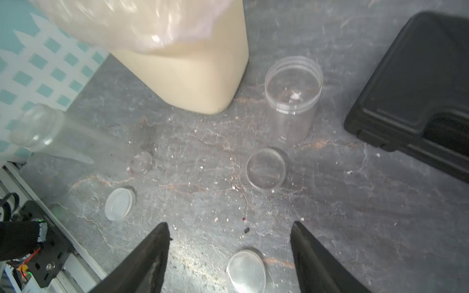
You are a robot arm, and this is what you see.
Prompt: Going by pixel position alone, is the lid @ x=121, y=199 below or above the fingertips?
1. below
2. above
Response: 2

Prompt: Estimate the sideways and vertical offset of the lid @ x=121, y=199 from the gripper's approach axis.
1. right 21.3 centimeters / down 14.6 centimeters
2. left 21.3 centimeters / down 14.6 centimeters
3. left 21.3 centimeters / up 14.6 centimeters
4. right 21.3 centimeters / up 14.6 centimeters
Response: 2

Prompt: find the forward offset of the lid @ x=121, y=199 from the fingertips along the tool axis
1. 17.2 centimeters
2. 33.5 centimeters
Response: 1

